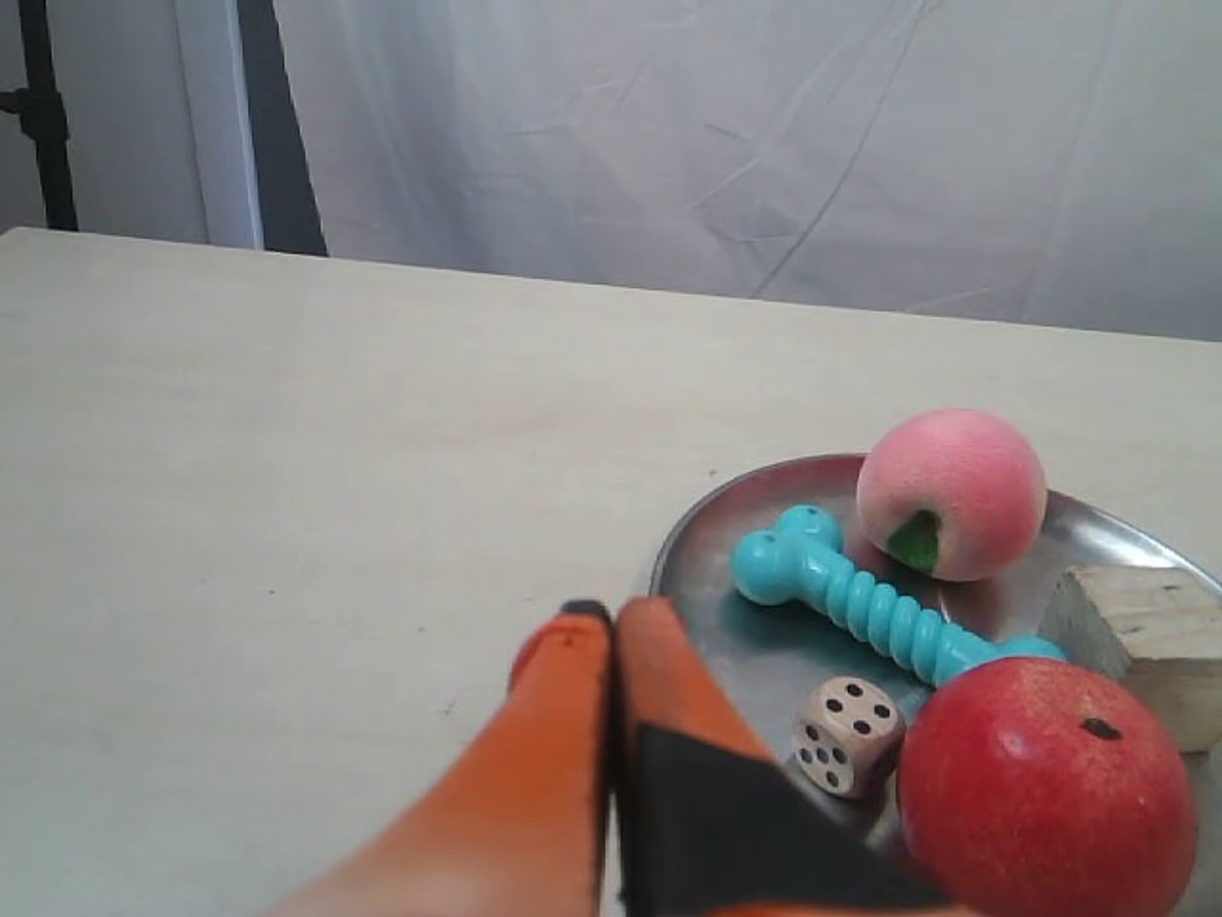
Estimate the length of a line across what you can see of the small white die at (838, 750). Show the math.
Actual size ≈ 3.9 cm
Endpoints: (821, 787), (870, 684)
Apparent size = √((870 - 821)² + (787 - 684)²) = 114 px
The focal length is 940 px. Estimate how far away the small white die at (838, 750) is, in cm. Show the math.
Depth = focal length · actual size / apparent size = 940 · 3.9 / 114 = 32.2 cm
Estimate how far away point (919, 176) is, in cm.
78.8
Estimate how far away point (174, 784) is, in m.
0.309
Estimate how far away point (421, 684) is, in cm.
35.3
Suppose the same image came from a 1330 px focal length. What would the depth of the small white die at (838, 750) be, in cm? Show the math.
Depth = focal length · actual size / apparent size = 1330 · 3.9 / 114 = 45.5 cm
